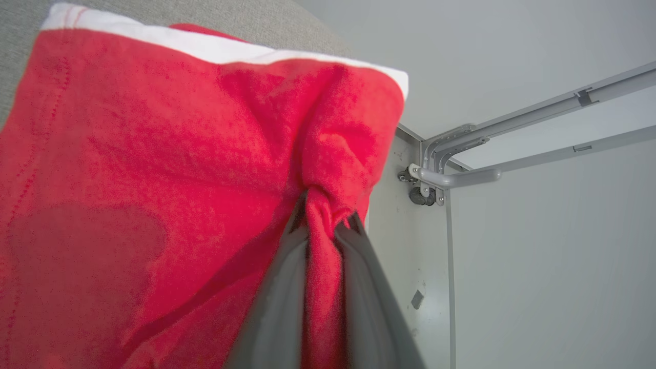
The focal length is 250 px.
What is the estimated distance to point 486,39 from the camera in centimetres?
51.0

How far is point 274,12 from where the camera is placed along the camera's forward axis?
0.775 ft

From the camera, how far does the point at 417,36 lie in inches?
21.93

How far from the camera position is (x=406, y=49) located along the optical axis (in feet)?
1.91

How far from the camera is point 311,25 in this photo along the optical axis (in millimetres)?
264

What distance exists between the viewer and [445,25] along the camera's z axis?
53.4 centimetres

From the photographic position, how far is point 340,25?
54.8 cm

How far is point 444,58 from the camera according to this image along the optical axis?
0.57 meters
